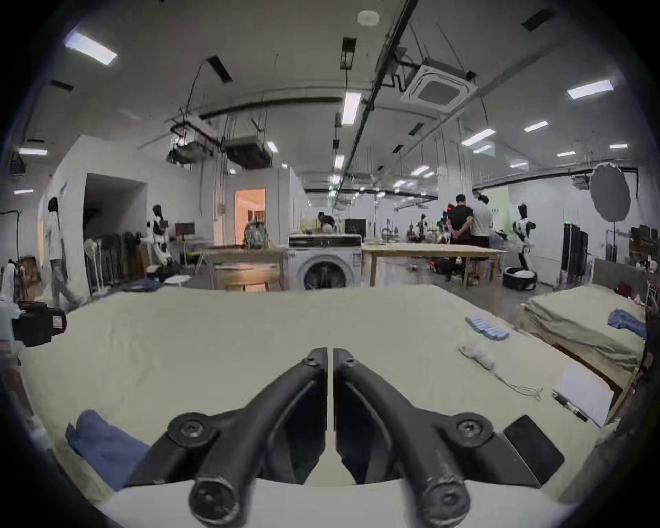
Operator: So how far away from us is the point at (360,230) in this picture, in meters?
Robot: around 8.278 m
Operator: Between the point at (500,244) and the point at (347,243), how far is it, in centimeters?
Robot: around 330.6 cm
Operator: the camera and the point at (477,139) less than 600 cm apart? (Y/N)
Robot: Y
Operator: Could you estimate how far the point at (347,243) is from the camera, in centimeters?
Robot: around 153.8 cm
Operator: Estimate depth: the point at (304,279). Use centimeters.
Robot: around 158.5 cm
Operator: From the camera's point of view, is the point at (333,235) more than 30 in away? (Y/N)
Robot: Y
